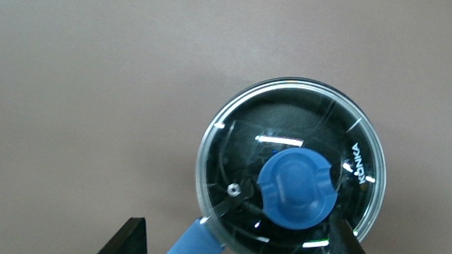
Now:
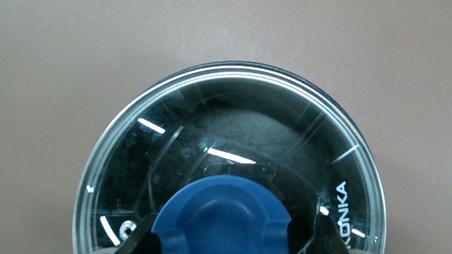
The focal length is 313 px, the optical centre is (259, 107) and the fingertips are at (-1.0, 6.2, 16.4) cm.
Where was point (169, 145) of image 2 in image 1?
[247, 137]
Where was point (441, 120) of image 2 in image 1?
[422, 93]
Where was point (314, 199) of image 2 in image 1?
[338, 157]
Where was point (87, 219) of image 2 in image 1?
[205, 189]
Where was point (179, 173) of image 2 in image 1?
[258, 152]
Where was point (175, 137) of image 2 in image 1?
[250, 132]
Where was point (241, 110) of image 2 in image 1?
[281, 105]
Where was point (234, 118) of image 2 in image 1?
[279, 112]
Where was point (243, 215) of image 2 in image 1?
[304, 167]
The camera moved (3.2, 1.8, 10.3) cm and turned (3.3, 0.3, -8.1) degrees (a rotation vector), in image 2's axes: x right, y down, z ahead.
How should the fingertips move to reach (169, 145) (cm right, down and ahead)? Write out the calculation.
In image 1: (247, 137)
Lens distortion: small
With the camera's turn undone = (247, 137) rotated by (-3.3, -0.3, 8.1) degrees = (240, 153)
Disparity in x = 240 − 169 = 71 px
Pixels from centre = 240 − 259 = -19 px
Depth = (focal length × move right − pixels from centre × move ahead) ÷ disparity = (313 × 3.2 − (-19) × 10.3) ÷ 71 = (1001.6 − (-195.7)) ÷ 71 = 1197.3 ÷ 71 = 16.9 cm
Right of the camera = (x − centre x) × depth ÷ focal length = (169 − 259) × 16.9 ÷ 313 = -4.9 cm
Down from the camera = (y − centre y) × depth ÷ focal length = (145 − 107) × 16.9 ÷ 313 = 2.1 cm
From the fingertips = (right, down, depth) − fingertips = (-4.9, 2.1, 16.9) − (-1.0, 6.2, 16.4) = (-3.9, -4.1, 0.5) cm
If I closed now, would that point be between the fingertips? no
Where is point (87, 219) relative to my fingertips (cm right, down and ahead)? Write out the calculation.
In image 1: (205, 189)
Lens distortion: small
With the camera's turn undone = (205, 189) rotated by (-3.3, -0.3, 8.1) degrees = (190, 200)
Disparity in x = 190 − 87 = 103 px
Pixels from centre = 190 − 259 = -69 px
Depth = (focal length × move right − pixels from centre × move ahead) ÷ disparity = (313 × 3.2 − (-69) × 10.3) ÷ 103 = (1001.6 − (-710.7)) ÷ 103 = 1712.3 ÷ 103 = 16.6 cm
Right of the camera ≈ -9.2 cm
Down from the camera ≈ 6.1 cm
From the fingertips = (right, down, depth) − fingertips = (-9.2, 6.1, 16.6) − (-1.0, 6.2, 16.4) = (-8.2, -0.1, 0.2) cm
If I closed now, would that point be between the fingertips? no
